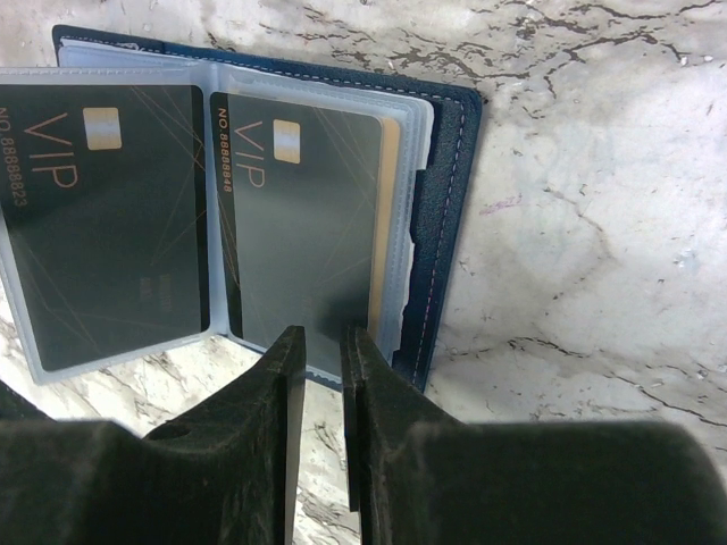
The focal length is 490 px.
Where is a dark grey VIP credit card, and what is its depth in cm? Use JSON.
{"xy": [94, 147], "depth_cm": 12.9}
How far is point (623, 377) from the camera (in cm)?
12.3
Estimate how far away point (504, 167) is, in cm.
11.9
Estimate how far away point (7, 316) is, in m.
0.301
